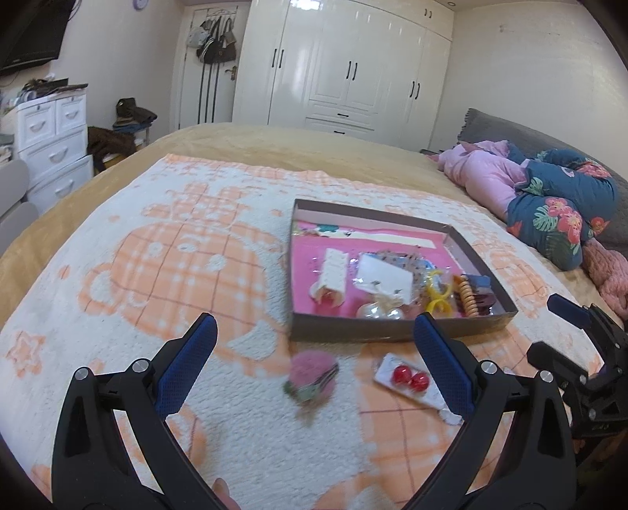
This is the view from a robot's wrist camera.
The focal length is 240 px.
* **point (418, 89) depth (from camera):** 219.0 cm
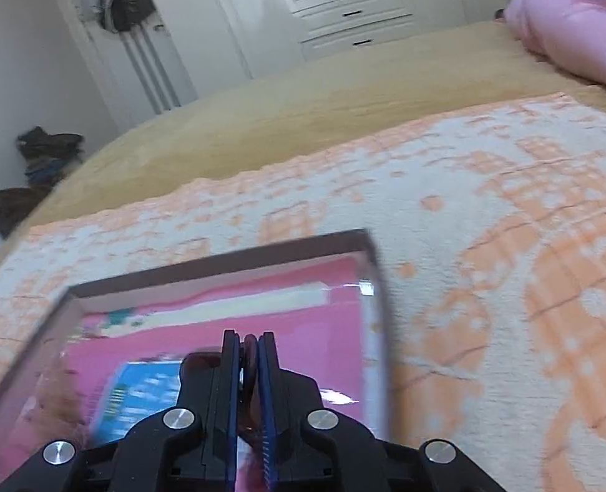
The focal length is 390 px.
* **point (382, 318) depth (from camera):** 20.0 cm
